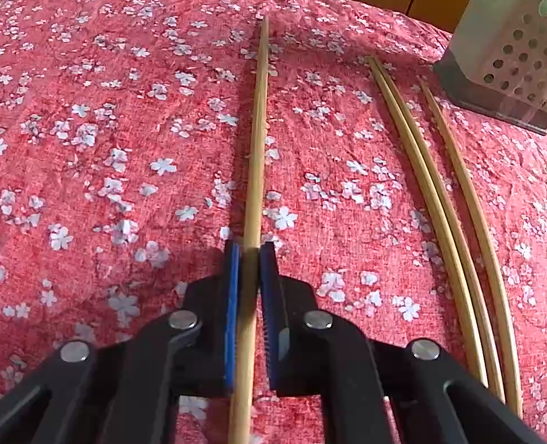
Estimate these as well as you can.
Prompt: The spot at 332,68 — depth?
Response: 22 cm

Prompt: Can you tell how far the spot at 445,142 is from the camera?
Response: 20 cm

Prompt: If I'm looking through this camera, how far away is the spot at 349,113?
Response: 19 cm

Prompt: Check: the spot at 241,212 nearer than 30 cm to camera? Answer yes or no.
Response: yes

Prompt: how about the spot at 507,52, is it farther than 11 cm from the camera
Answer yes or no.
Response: yes

